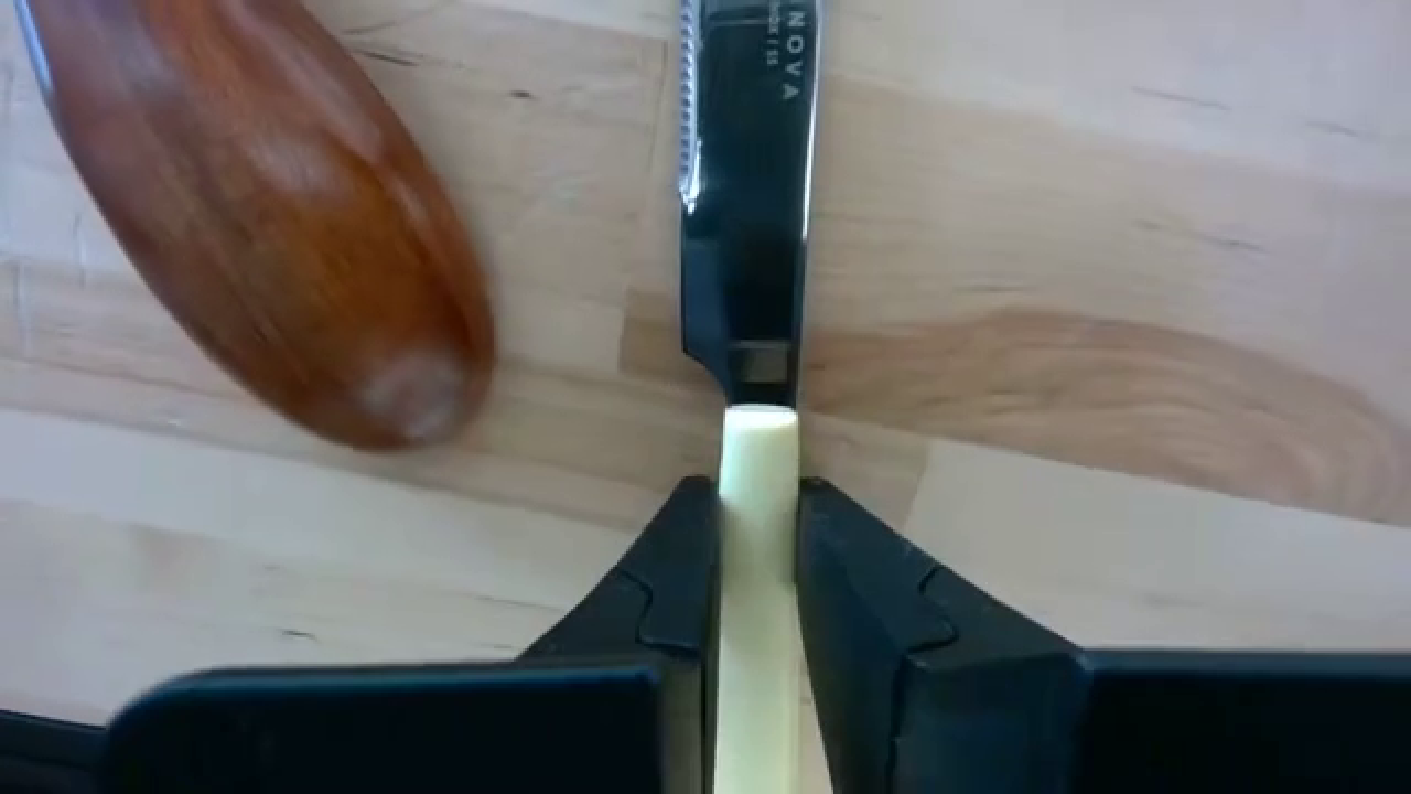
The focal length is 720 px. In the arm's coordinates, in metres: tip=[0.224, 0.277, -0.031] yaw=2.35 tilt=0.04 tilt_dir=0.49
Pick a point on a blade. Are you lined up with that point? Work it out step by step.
Blade: pixel (761, 58)
Going straight down, the gripper lands at: (771, 515)
Gap right in the picture ≈ -0.005 m
Gap up in the picture ≈ 0.062 m
Picture right, in the arm's axes = (cos(yaw), sin(yaw)) = (cos(2.35), sin(2.35)) = (-0.703, 0.711)
Picture up, in the arm's axes = (-sin(yaw), cos(yaw)) = (-0.711, -0.703)
Move = gap right × picture right + gap up × picture up = -0.005 × (-0.703, 0.711) + 0.062 × (-0.711, -0.703) = (-0.041, -0.047) m
New position = tip + move = (0.224, 0.277) + (-0.041, -0.047) = (0.183, 0.230) m
Distance to move = √((-0.041)² + (-0.047)²) = 0.062 m
Lined up (within 0.02 m)? 0.062 ≥ 0.02, so no
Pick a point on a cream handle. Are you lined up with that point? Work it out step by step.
Cream handle: pixel (757, 669)
Going straight down, the gripper lands at: (771, 515)
Gap right in the picture ≈ -0.004 m
Gap up in the picture ≈ -0.004 m
Picture right, in the arm's axes = (cos(yaw), sin(yaw)) = (cos(2.35), sin(2.35)) = (-0.703, 0.711)
Picture up, in the arm's axes = (-sin(yaw), cos(yaw)) = (-0.711, -0.703)
Move = gap right × picture right + gap up × picture up = -0.004 × (-0.703, 0.711) + (-0.004) × (-0.711, -0.703) = (0.006, 0.000) m
New position = tip + move = (0.224, 0.277) + (0.006, 0.000) = (0.230, 0.277) m
Distance to move = √(0.006² + 0.000²) = 0.006 m
Lined up (within 0.02 m)? 0.006 < 0.02, so yes
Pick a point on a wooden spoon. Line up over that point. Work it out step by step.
Wooden spoon: pixel (188, 120)
Going straight down, the gripper lands at: (771, 515)
Gap right in the picture ≈ -0.058 m
Gap up in the picture ≈ 0.057 m
Picture right, in the arm's axes = (cos(yaw), sin(yaw)) = (cos(2.35), sin(2.35)) = (-0.703, 0.711)
Picture up, in the arm's axes = (-sin(yaw), cos(yaw)) = (-0.711, -0.703)
Move = gap right × picture right + gap up × picture up = -0.058 × (-0.703, 0.711) + 0.057 × (-0.711, -0.703) = (0.000, -0.081) m
New position = tip + move = (0.224, 0.277) + (0.000, -0.081) = (0.224, 0.196) m
Distance to move = √(0.000² + (-0.081)²) = 0.081 m
Lined up already (within 0.02 m)? 0.081 ≥ 0.02, so no
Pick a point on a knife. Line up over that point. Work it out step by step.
Knife: pixel (741, 241)
Going straight down, the gripper lands at: (771, 515)
Gap right in the picture ≈ -0.007 m
Gap up in the picture ≈ 0.046 m
Picture right, in the arm's axes = (cos(yaw), sin(yaw)) = (cos(2.35), sin(2.35)) = (-0.703, 0.711)
Picture up, in the arm's axes = (-sin(yaw), cos(yaw)) = (-0.711, -0.703)
Move = gap right × picture right + gap up × picture up = -0.007 × (-0.703, 0.711) + 0.046 × (-0.711, -0.703) = (-0.028, -0.037) m
New position = tip + move = (0.224, 0.277) + (-0.028, -0.037) = (0.196, 0.240) m
Distance to move = √((-0.028)² + (-0.037)²) = 0.046 m
Lined up already (within 0.02 m)? 0.046 ≥ 0.02, so no
